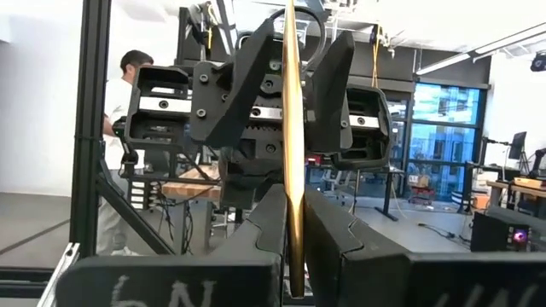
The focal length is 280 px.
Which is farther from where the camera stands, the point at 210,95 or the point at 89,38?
the point at 89,38

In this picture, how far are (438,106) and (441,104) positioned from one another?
7.0 centimetres

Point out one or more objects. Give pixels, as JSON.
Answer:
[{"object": "person", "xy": [129, 95]}]

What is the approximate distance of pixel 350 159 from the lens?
21.1cm

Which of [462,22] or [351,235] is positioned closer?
[351,235]

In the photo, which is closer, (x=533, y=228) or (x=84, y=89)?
(x=84, y=89)

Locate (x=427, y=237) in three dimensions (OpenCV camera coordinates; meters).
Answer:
(1.988, 1.085, 3.490)

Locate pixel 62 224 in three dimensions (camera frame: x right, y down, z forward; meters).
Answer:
(-2.583, 0.907, 3.419)

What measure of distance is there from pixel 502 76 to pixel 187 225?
562.3 cm

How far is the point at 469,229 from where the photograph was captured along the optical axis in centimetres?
378.3

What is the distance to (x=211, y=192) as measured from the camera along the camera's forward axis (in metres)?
1.762

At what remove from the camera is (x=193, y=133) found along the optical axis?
16.5cm

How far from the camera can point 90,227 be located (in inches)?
20.16

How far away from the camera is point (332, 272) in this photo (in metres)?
0.067

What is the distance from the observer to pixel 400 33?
448.8cm

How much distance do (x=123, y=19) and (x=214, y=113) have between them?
14.420 feet

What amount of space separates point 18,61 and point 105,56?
5177 millimetres

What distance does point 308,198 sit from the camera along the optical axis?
92 millimetres
